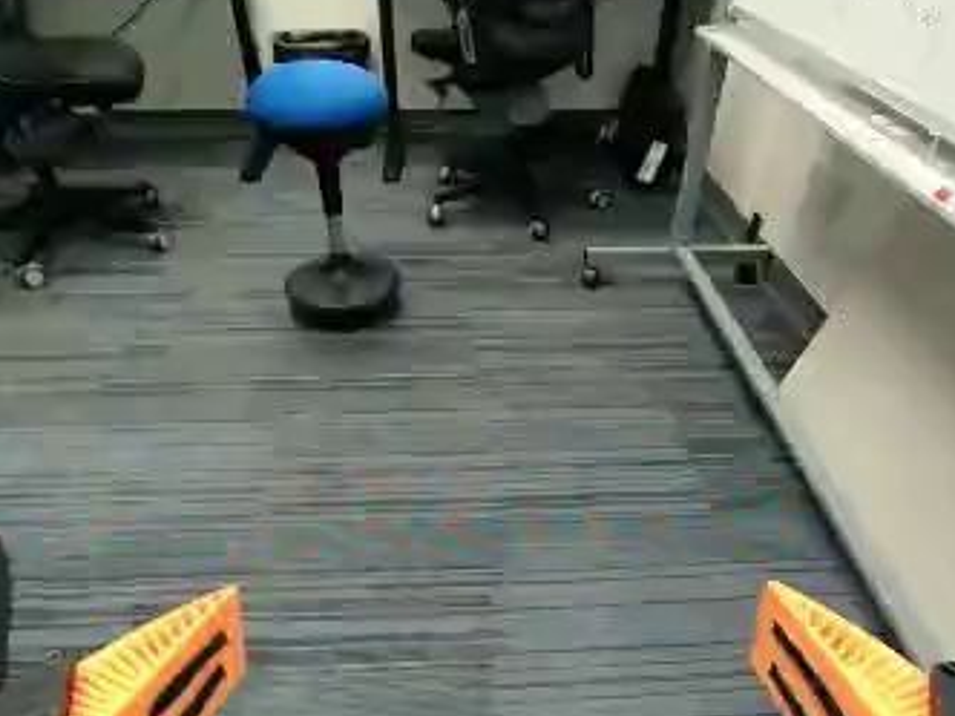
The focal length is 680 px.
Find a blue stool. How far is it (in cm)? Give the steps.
Pixel: (320, 110)
Opposite edges: (313, 63), (334, 329)
Apparent size = sqrt((334 - 313)^2 + (329 - 63)^2) = 267 px
Real size ≈ 61.7 cm
Distance = focal length * real size / apparent size = 680 * 61.7 / 267 = 157.1 cm
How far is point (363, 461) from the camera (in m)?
1.462
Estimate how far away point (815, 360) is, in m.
1.487
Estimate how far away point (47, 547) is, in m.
1.274
